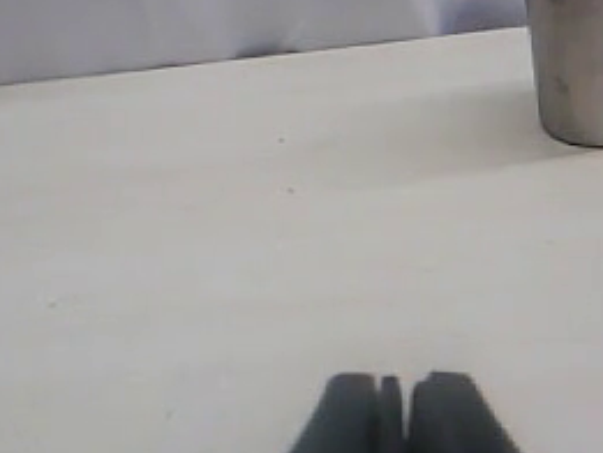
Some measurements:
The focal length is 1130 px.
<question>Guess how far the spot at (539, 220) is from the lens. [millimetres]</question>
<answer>493 mm</answer>
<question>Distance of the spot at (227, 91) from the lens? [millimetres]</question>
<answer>656 mm</answer>
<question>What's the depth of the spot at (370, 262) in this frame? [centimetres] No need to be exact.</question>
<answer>49 cm</answer>
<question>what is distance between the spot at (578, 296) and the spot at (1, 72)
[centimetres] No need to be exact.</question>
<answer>41 cm</answer>
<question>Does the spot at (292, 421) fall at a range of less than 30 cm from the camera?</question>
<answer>nope</answer>
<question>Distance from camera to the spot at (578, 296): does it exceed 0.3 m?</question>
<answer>yep</answer>
